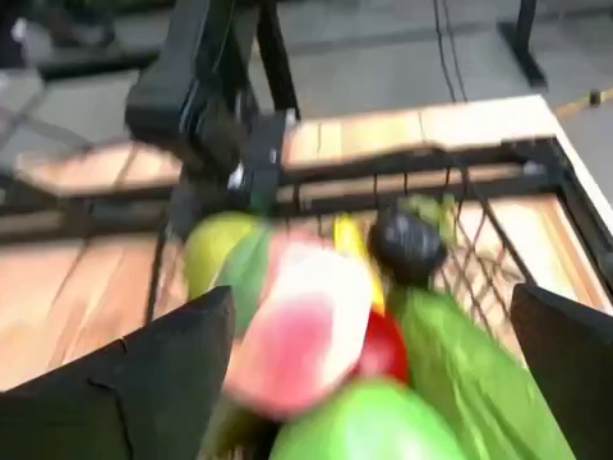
[request] In terms of depth, which comes first from the camera: the spot at pixel 429,260 or the spot at pixel 74,166?
[reply] The spot at pixel 429,260
[request] Please tell me the depth of the spot at pixel 423,45 as seen from the camera. In millimetres, please. A rough figure will do. Spell it out.
[reply] Two thousand four hundred eighteen millimetres
[request] What is the distance between the camera and the spot at pixel 105,221? In millimetres, please. A rough figure will do. Spell it out.
[reply] Four hundred eighty-one millimetres
[request] Can you tell how much farther the camera is from the spot at pixel 528,87 than from the spot at pixel 503,299? In millimetres, please. A rough figure will do. Spell it out.
[reply] One thousand six hundred twenty millimetres
[request] Tell me the distance from the viewpoint to the spot at pixel 221,307. In millimetres, please. A rough figure will do. Spell it out.
[reply] Ninety-six millimetres
[request] Roughly how far is the spot at pixel 423,45 from the spot at pixel 221,307 in the actual scene? In millimetres, please. A rough figure will do. Spell it out.
[reply] Two thousand six hundred seventy-eight millimetres
[request] I need the actual distance from the spot at pixel 503,299 to the spot at pixel 528,87, not the on-screen one. In millimetres, please. A rough figure will do. Spell it out.
[reply] Two thousand twenty-one millimetres
